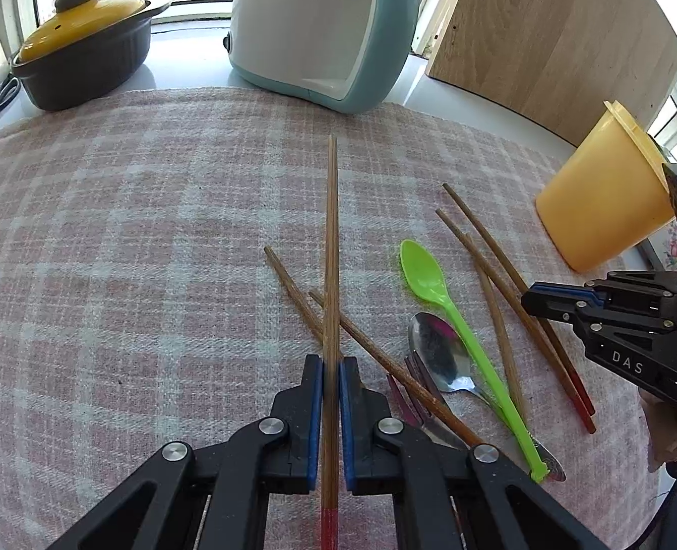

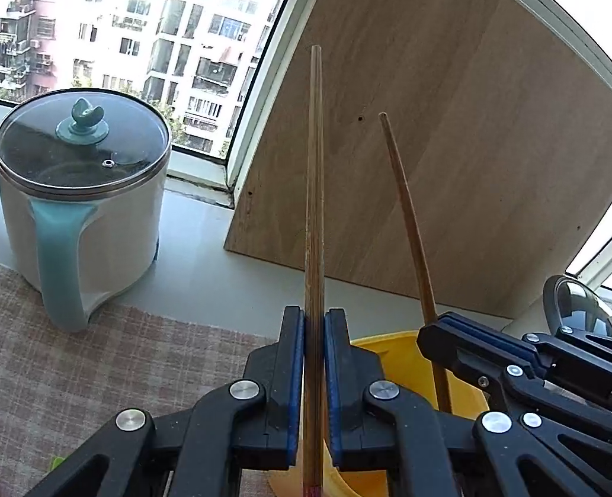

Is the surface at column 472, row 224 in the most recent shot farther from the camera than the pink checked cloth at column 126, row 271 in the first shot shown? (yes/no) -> Yes.
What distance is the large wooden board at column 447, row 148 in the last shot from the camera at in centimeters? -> 38.5 centimetres.
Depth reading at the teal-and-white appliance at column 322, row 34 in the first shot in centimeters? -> 17.8 centimetres.
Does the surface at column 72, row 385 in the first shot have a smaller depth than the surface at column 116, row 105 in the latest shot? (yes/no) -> Yes.
